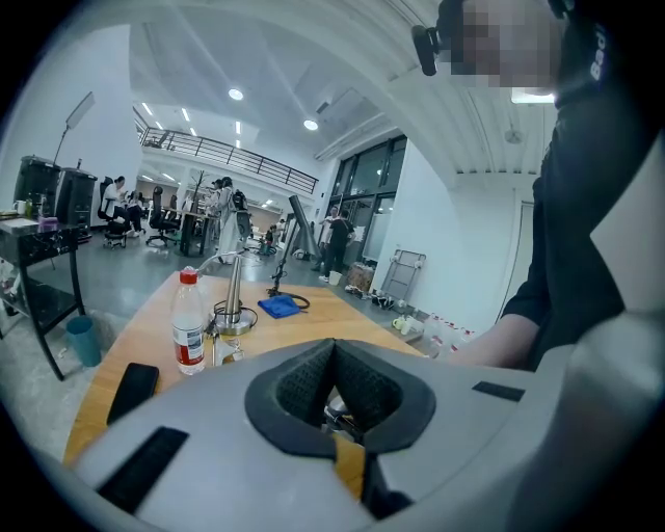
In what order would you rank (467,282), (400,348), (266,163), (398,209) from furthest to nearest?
1. (266,163)
2. (398,209)
3. (467,282)
4. (400,348)

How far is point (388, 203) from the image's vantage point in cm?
361.7

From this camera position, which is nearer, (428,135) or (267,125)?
(428,135)

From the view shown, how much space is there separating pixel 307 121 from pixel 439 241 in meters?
5.038

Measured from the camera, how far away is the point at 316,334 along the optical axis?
1.824ft

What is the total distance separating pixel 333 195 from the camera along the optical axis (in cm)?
533.0

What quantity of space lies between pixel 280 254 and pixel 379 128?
4619mm

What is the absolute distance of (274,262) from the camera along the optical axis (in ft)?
11.753

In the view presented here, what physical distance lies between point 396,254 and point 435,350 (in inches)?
70.77

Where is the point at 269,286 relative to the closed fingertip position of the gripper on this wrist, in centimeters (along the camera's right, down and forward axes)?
(-36.4, 7.4, 74.2)

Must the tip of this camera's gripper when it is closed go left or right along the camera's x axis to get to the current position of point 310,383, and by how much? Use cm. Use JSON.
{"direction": "left", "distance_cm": 2.1}

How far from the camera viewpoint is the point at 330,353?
9.5 cm

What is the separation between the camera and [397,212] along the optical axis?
299.5 centimetres

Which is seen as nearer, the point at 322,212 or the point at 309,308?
the point at 309,308

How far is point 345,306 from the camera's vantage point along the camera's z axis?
927 mm

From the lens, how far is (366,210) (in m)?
4.115

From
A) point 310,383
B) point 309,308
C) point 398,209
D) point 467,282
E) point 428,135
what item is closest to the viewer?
point 310,383

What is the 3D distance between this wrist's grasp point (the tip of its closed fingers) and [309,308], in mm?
679

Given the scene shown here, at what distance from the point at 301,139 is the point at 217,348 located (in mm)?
6607

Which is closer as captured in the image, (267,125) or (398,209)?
(398,209)

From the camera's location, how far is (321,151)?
5160 mm

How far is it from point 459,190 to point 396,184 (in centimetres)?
163.2

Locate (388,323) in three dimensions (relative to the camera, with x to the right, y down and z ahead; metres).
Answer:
(0.776, 0.835, 2.044)

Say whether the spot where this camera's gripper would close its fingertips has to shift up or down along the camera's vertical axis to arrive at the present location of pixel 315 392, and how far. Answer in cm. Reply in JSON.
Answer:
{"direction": "down", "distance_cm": 2.3}

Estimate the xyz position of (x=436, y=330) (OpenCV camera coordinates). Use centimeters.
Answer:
(151.2, 97.3, 192.8)

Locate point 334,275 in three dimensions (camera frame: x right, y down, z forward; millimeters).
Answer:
(34, 245, 3188)

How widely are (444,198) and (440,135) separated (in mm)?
1123
